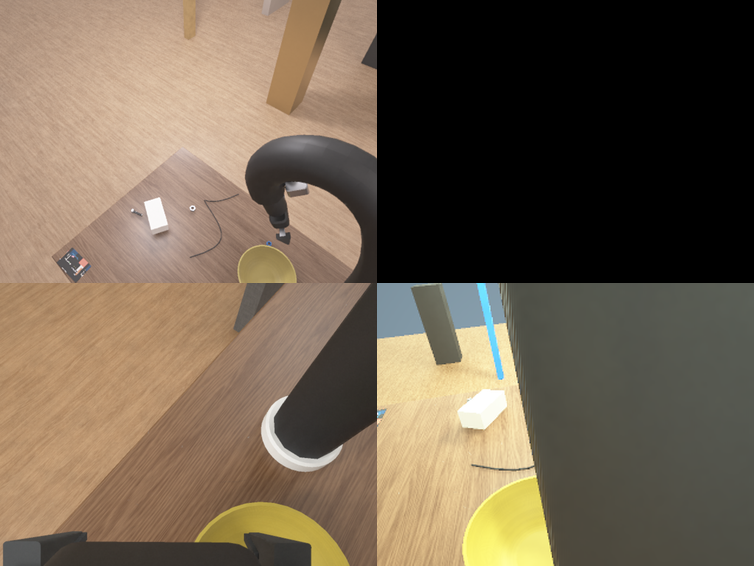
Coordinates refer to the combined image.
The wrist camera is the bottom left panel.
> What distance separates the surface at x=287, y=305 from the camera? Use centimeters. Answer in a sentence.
The distance from the camera to the surface at x=287, y=305 is 46.4 cm.
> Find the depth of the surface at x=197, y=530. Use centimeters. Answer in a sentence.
The z-distance from the camera to the surface at x=197, y=530 is 31.6 cm.
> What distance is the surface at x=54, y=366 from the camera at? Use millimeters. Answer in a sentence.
The surface at x=54, y=366 lies at roughly 1229 mm from the camera.
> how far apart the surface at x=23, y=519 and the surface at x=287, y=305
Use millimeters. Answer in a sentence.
The surface at x=287, y=305 lies at a distance from the surface at x=23, y=519 of about 959 mm.
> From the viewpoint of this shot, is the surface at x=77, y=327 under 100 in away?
yes
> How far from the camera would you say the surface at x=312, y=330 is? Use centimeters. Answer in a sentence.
Along the camera's viewing axis, the surface at x=312, y=330 is 44.7 cm out.
